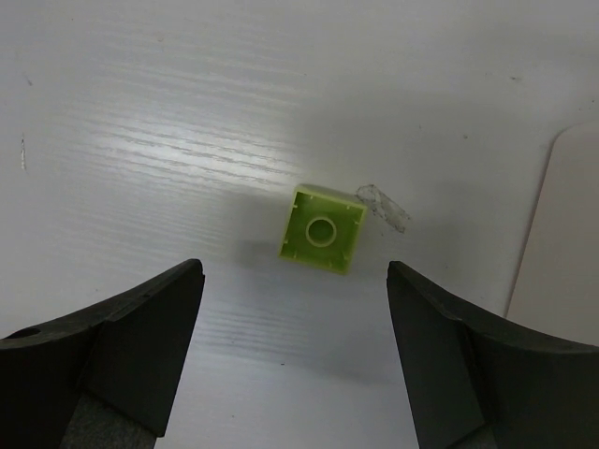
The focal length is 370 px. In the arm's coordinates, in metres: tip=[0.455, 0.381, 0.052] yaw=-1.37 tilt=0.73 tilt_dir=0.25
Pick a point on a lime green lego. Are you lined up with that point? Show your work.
Lime green lego: at (328, 217)
Going straight down, the gripper lands at: (295, 263)
Error right in the picture ≈ 0.014 m
Error up in the picture ≈ 0.020 m
Picture right, in the arm's axes = (cos(yaw), sin(yaw)) = (cos(-1.37), sin(-1.37)) = (0.199, -0.980)
Picture up, in the arm's axes = (-sin(yaw), cos(yaw)) = (0.980, 0.199)
Move = error right · picture right + error up · picture up = 0.014 · (0.199, -0.980) + 0.020 · (0.980, 0.199) = (0.022, -0.010) m
Target = tip + move = (0.455, 0.381) + (0.022, -0.010) = (0.477, 0.371) m
Distance to move = √(0.022² + (-0.010)²) = 0.024 m
Lined up (within 0.02 m)? 0.024 ≥ 0.02, so no
